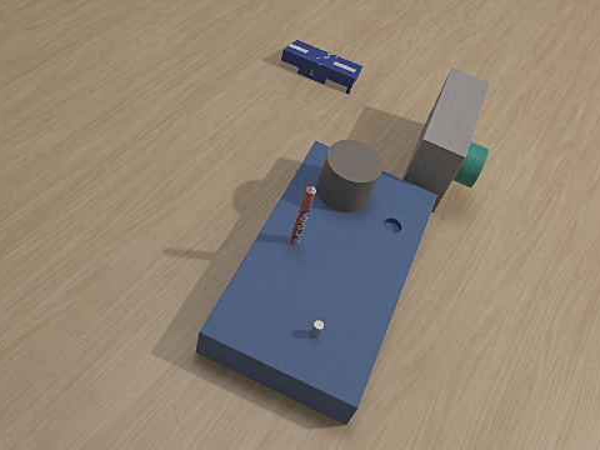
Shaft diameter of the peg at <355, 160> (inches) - 1.8 inches
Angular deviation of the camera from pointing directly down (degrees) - 39°
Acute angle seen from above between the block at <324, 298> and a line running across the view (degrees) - 67°
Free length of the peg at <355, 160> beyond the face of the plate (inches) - 1.5 inches
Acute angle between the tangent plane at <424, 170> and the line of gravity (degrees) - 0°
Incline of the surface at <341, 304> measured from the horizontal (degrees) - 0°
